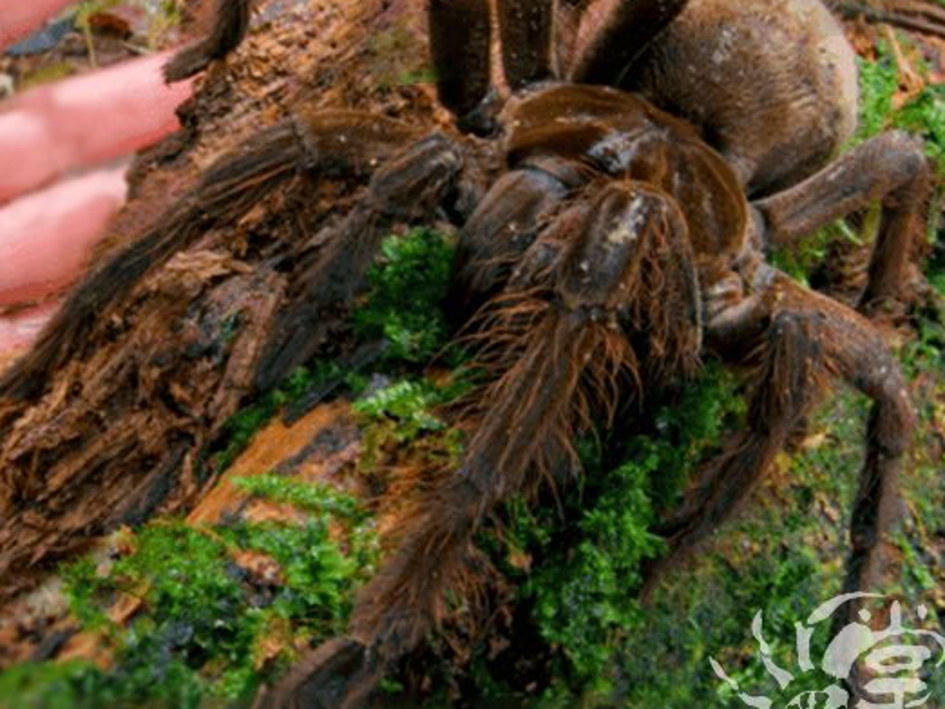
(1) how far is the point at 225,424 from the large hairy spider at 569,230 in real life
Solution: I get 83 millimeters.
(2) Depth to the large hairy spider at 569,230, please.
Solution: Its depth is about 344 millimeters.
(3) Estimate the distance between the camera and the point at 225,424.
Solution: It's about 348 millimeters away.
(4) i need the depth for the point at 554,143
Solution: About 380 millimeters.
